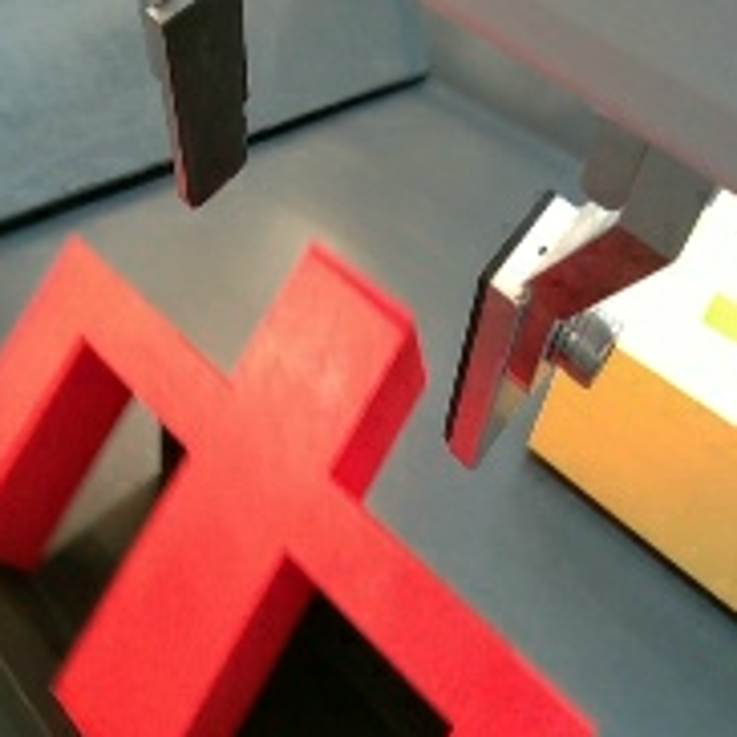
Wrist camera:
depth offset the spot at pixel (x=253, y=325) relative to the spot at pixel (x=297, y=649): 4.3 inches
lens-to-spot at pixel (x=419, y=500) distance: 9.8 inches
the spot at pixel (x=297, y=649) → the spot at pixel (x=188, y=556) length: 2.3 inches
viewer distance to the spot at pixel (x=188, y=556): 5.4 inches
